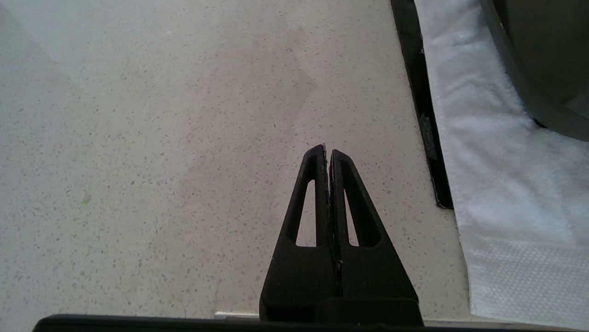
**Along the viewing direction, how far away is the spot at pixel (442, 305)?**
266 mm

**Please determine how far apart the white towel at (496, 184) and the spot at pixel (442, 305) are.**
143 mm

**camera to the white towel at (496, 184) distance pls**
314 mm

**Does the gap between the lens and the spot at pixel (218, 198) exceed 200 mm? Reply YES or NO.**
YES

